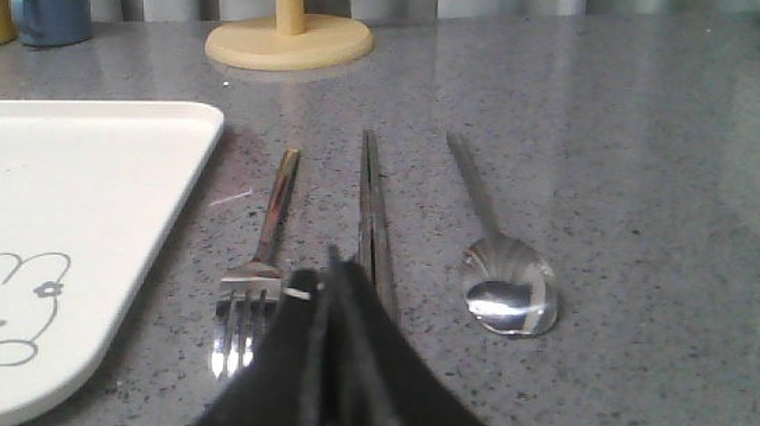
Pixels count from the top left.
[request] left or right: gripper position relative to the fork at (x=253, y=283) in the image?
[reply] Right.
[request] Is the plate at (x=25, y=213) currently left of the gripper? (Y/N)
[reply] Y.
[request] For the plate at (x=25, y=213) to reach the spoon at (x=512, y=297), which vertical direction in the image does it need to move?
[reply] Down.
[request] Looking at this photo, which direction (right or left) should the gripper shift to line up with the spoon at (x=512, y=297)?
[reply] Right.
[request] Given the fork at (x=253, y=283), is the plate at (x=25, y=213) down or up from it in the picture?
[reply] Up.
